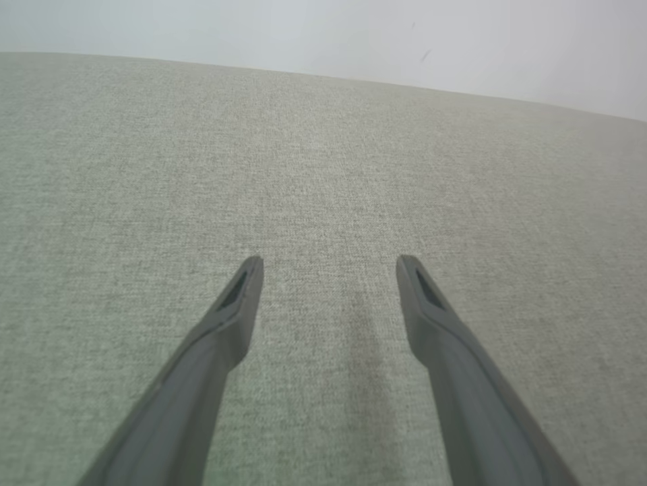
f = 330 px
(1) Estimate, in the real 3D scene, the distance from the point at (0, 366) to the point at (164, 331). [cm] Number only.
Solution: 5.2
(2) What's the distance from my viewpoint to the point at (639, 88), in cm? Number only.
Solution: 59.8
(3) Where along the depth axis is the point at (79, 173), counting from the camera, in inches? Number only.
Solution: 6.5
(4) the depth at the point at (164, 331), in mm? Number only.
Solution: 117
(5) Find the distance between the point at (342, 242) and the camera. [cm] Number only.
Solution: 15.6
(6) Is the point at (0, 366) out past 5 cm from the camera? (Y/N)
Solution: Y
